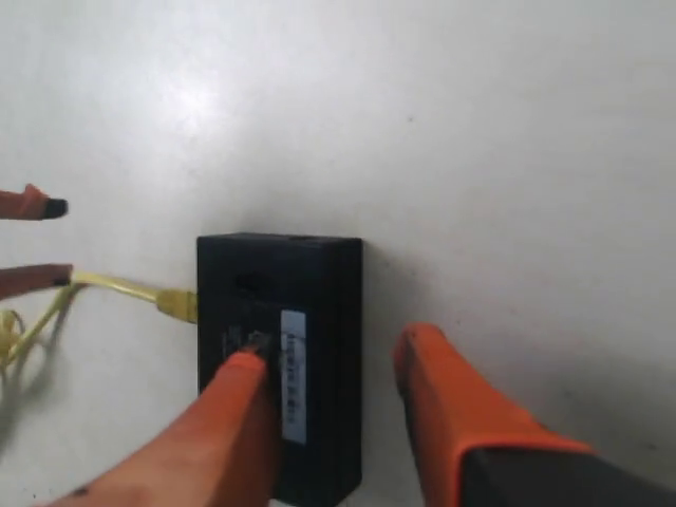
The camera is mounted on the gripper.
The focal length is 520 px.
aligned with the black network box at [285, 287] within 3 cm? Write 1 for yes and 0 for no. 1
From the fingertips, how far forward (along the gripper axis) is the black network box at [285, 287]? Something like 0.042 m.
